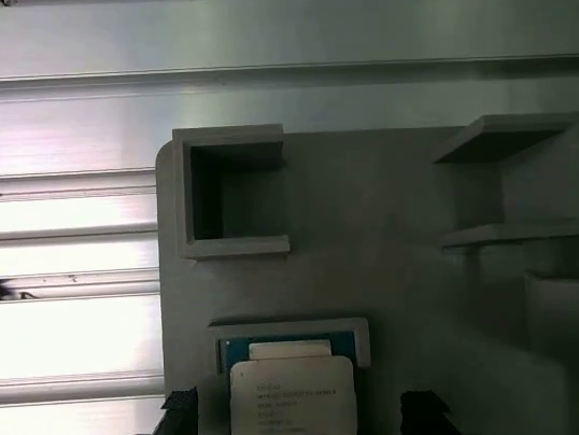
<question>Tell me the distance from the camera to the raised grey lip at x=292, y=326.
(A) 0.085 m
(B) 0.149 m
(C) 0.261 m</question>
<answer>B</answer>
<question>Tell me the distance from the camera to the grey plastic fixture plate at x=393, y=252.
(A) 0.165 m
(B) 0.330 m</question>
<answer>A</answer>
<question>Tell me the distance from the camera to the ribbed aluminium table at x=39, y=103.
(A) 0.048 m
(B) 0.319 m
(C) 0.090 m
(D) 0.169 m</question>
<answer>D</answer>
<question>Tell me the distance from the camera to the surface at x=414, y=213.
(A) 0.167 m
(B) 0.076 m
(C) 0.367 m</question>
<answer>A</answer>
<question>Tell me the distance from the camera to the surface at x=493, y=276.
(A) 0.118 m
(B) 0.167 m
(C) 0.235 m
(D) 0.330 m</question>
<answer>B</answer>
